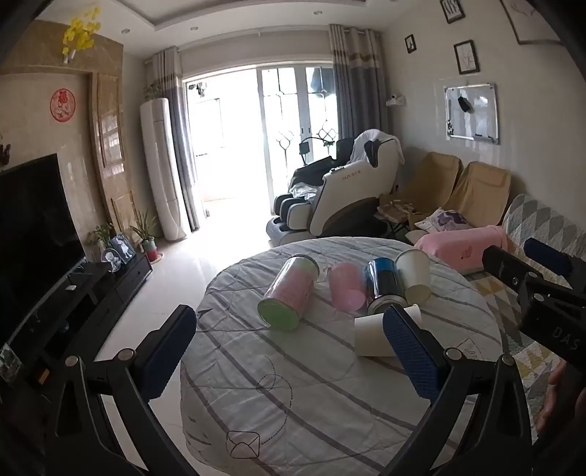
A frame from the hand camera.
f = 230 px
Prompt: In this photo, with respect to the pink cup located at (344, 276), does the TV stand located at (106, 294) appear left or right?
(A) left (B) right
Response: (A) left

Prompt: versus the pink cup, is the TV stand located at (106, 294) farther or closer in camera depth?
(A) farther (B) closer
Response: (A) farther

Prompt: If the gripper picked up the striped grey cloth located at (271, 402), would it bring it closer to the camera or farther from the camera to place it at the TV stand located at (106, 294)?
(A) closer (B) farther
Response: (B) farther

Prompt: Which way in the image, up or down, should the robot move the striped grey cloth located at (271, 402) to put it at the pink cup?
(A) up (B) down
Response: (A) up

